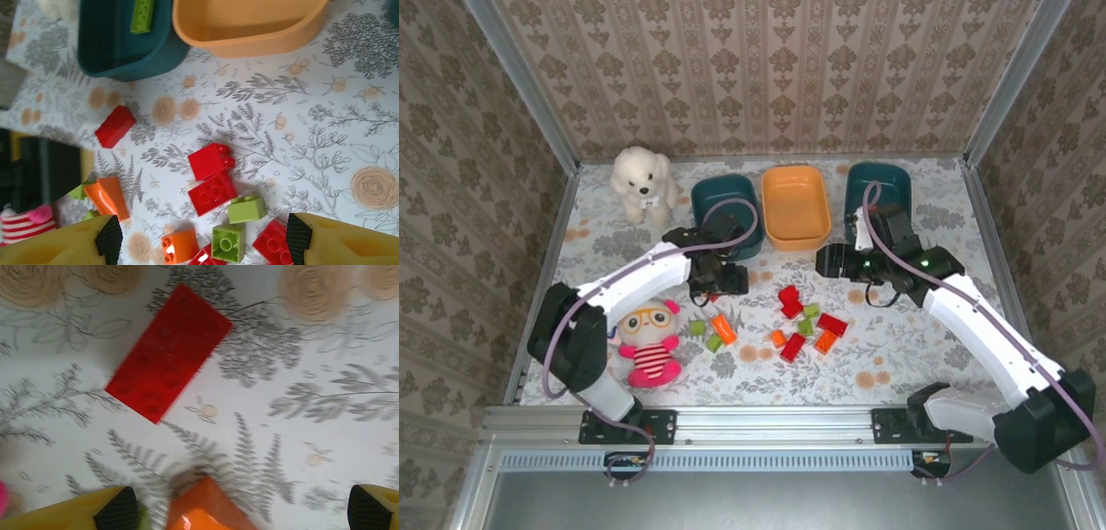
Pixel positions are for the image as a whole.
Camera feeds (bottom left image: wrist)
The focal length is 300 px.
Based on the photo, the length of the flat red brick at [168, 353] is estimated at 63 millimetres.
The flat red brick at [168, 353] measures 31 millimetres across.
